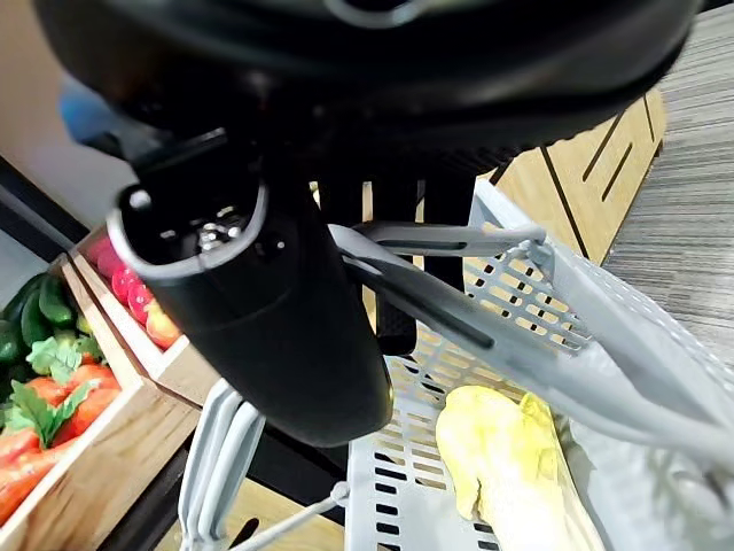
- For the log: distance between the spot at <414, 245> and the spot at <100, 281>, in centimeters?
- About 55.6 cm
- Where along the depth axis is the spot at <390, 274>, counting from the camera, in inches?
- About 3.0 in
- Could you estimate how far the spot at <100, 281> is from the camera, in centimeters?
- About 49.3 cm
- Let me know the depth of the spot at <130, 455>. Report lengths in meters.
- About 0.261 m
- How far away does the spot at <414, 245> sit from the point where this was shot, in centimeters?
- About 9.8 cm
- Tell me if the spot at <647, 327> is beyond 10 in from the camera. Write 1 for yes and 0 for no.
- 0
